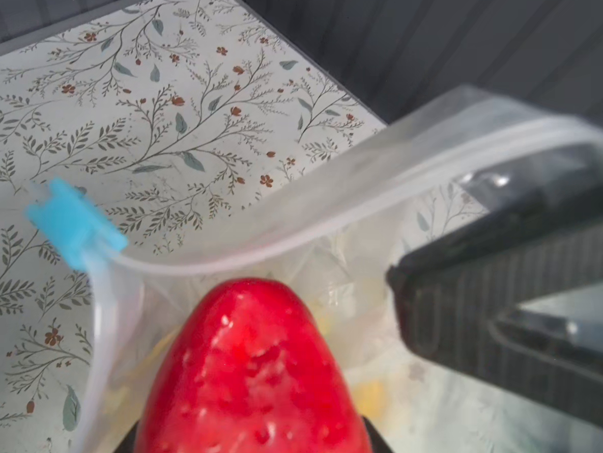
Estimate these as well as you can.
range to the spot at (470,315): 6.6 centimetres
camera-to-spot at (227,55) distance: 48.8 centimetres
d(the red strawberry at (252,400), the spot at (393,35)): 55.2 centimetres
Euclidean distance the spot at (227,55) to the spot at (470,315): 50.6 centimetres
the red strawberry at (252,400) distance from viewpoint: 6.8 centimetres
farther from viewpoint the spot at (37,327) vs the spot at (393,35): The spot at (393,35)
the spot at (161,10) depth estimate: 48.7 centimetres
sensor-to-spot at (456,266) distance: 6.5 centimetres
